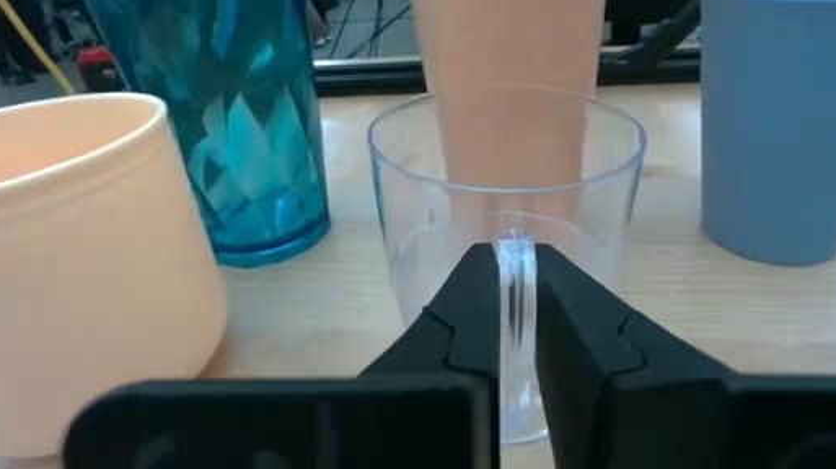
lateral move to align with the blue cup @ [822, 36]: 10.3 centimetres to the right.
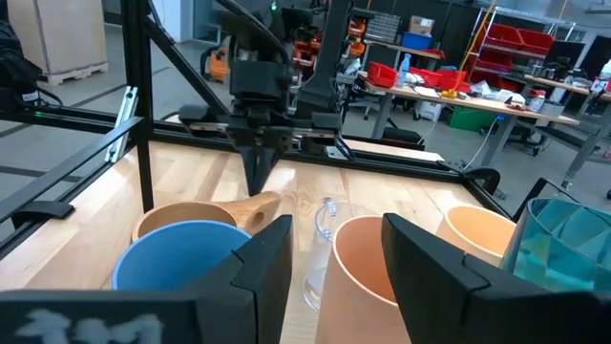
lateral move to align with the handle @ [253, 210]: 6.3 centimetres to the left.
